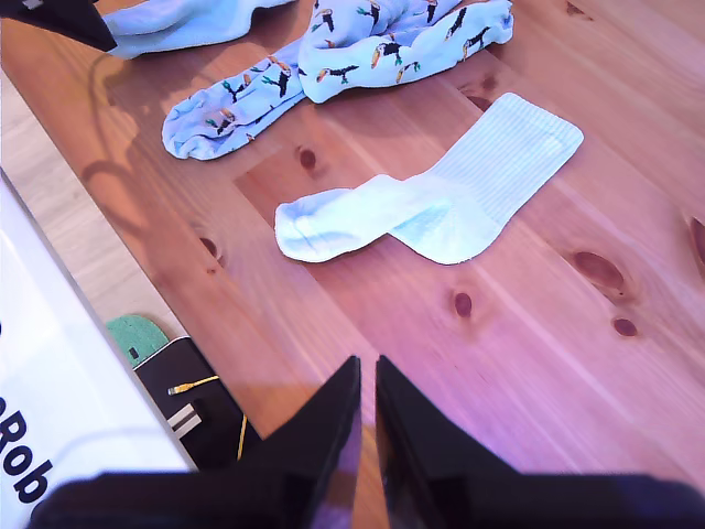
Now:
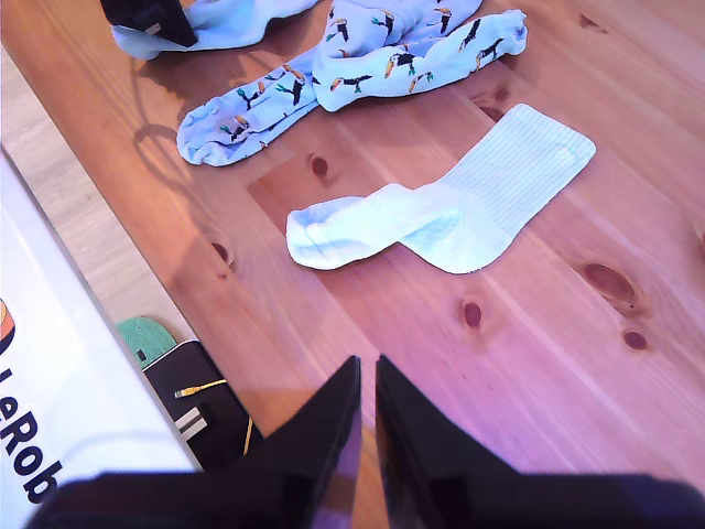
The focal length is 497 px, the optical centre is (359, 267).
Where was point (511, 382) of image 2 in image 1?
[503, 371]
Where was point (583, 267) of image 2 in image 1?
[572, 255]
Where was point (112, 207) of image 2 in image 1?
[98, 203]
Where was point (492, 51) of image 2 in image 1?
[479, 40]
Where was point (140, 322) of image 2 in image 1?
[131, 320]
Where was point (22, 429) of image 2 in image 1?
[11, 428]
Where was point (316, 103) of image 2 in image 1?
[303, 94]
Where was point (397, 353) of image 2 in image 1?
[389, 345]
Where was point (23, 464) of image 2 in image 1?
[13, 464]
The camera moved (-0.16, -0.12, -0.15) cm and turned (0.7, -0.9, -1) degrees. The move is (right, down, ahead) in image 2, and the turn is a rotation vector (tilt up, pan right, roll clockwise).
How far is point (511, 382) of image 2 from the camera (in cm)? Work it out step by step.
Same point in image 1: (503, 371)
Lens distortion: small
Corrected for the turn = (503, 371) rotated by (-0.7, 0.9, 1) degrees = (510, 380)
Parallax in y = 380 − 382 = -2 px, too small to triangulate
Estimated depth ≈ 30.9 cm
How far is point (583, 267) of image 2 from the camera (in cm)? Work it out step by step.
Same point in image 1: (572, 255)
Lens distortion: small
Corrected for the turn = (572, 255) rotated by (-0.7, 0.9, 1) degrees = (581, 265)
Parallax in x = 581 − 583 = -2 px, too small to triangulate
Estimated depth ≈ 33.9 cm
